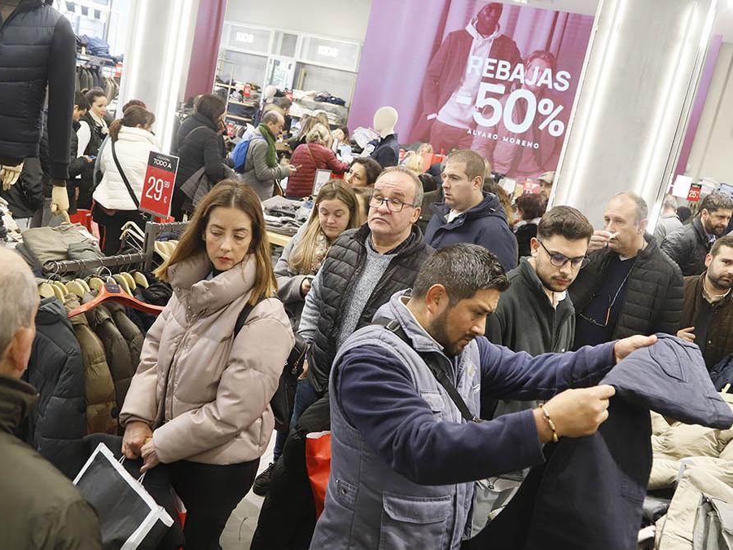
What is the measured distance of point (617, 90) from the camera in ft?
15.2

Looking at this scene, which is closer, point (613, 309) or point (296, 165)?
point (613, 309)

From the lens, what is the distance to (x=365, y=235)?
329 cm

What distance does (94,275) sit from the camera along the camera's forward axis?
3256 mm

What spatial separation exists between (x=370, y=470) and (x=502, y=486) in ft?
3.01

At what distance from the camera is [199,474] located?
244cm

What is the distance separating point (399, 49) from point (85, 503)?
11.6 metres

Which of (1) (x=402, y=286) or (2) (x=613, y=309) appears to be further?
(2) (x=613, y=309)

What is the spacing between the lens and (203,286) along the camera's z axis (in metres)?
2.39

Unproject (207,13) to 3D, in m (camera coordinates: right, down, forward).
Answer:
(-2.00, -3.28, 9.19)

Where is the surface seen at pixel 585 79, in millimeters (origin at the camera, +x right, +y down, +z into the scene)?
(1422, -1266, 4724)

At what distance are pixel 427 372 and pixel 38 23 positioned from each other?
2109 millimetres

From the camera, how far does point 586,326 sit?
3.76 metres

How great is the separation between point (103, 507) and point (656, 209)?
13.0 ft

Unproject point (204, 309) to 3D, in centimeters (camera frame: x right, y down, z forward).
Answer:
(-54, 11, 244)

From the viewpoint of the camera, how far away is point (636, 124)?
4635mm

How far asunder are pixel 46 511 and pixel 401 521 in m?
0.87

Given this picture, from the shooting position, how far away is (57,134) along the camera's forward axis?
10.0 feet

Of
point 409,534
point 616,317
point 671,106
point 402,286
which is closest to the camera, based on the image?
point 409,534

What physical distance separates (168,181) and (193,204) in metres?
2.31

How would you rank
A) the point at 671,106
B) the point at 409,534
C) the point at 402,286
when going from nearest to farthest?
the point at 409,534
the point at 402,286
the point at 671,106

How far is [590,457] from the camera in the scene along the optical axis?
177 cm
